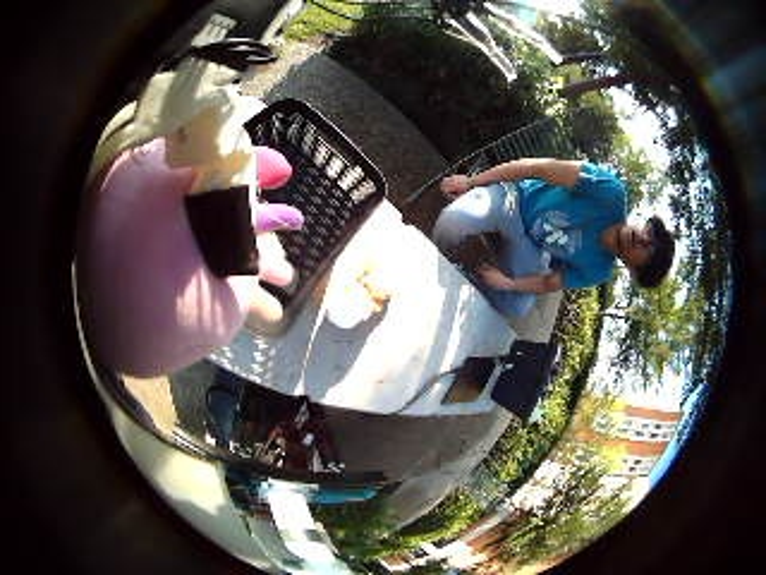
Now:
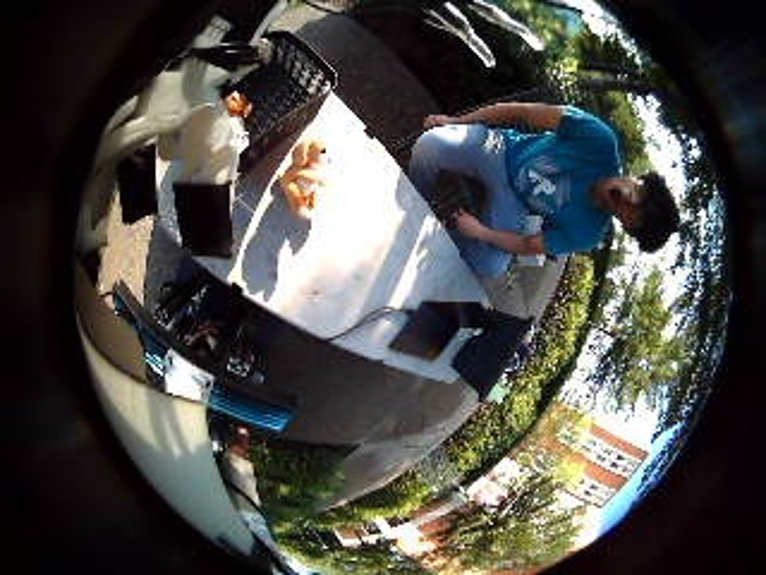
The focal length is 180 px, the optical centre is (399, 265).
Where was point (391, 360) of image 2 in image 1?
[442, 412]
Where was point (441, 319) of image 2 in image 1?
[481, 364]
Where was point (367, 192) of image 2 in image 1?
[414, 282]
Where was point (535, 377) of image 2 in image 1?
[560, 379]
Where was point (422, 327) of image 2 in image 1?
[467, 377]
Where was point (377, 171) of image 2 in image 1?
[416, 258]
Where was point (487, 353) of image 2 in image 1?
[523, 384]
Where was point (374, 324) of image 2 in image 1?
[429, 390]
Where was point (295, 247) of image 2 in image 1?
[357, 350]
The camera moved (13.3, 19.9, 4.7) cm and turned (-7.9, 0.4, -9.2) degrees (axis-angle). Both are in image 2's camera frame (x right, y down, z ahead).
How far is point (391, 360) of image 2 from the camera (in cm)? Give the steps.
In image 1: (442, 412)
Lens distortion: too large to triangulate
Estimated depth ≈ 74.2 cm
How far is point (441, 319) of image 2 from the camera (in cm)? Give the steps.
In image 1: (481, 364)
Lens distortion: too large to triangulate
Estimated depth ≈ 80.1 cm
